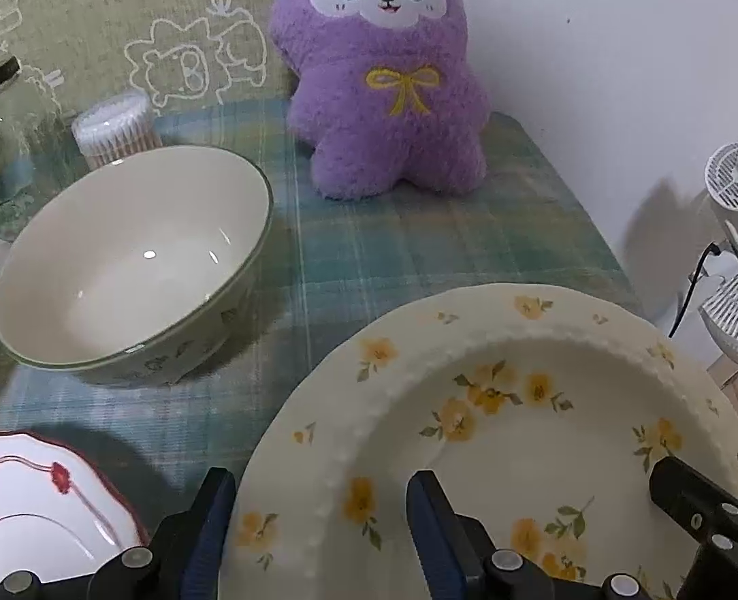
Prompt: Does the camera see the checked tablecloth located at (384, 261) from a shorter distance than point (281, 509)?
Response: No.

Prompt: In this image, is point (643, 267) over 13 in away from the camera?
Response: Yes.

Prompt: Which one's further back, the large white bowl located at (132, 261) or the cotton-swab tub located at (115, 129)?
Response: The cotton-swab tub.

Prompt: which of the purple plush toy located at (384, 77) and point (462, 486) does the camera see from farther away
Response: The purple plush toy located at (384, 77).

Prompt: Camera-wise, point (94, 192) or point (315, 97), which is closer?
Response: Point (94, 192).

Prompt: Tell me how far into the scene point (491, 486) sits, measured from the camera. Measure in inches.
Response: ~5.0 in.

Prompt: From this vantage point, how far off is point (169, 310) in inches?
Response: ~7.0 in.

